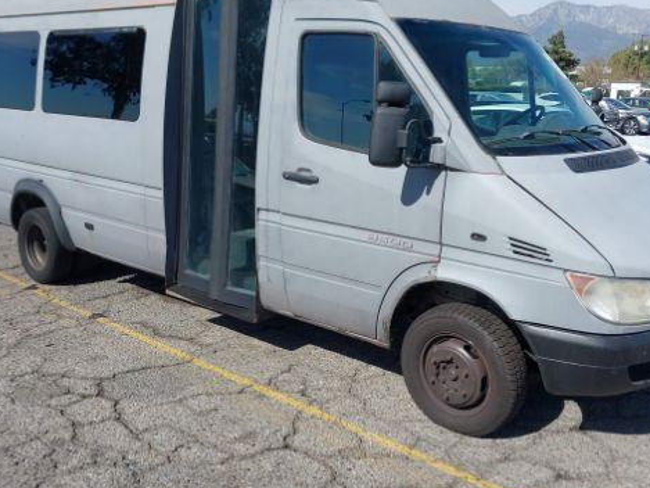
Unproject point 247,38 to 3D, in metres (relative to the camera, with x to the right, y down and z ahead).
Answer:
(-0.49, -1.31, 4.77)

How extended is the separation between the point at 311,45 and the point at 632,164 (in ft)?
6.71

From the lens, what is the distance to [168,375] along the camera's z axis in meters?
4.90

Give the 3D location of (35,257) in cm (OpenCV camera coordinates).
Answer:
(-262, 12, 691)

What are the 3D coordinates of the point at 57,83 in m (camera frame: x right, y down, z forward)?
(-2.22, -1.33, 6.27)

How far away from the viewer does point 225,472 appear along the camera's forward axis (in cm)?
375

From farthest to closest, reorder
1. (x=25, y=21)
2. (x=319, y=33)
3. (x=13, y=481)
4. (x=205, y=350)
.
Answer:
(x=25, y=21) → (x=205, y=350) → (x=319, y=33) → (x=13, y=481)

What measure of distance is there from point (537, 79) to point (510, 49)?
10.3 inches

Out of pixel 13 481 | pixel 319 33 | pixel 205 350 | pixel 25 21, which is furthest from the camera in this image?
pixel 25 21

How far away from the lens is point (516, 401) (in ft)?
12.7

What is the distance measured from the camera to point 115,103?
573cm

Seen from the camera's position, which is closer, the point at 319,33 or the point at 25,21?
the point at 319,33

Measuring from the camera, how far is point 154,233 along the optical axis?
18.2 ft

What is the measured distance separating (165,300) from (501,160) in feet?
11.7

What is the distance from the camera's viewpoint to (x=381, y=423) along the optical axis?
4.27m

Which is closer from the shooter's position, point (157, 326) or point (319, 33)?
point (319, 33)

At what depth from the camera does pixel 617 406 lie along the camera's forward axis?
4.47m

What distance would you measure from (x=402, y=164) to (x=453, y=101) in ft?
1.40

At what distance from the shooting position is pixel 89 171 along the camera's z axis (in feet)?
19.7

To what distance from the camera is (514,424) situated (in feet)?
14.0

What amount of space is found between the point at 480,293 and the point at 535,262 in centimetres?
36

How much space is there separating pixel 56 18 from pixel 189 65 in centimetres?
179

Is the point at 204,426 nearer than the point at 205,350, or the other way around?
the point at 204,426
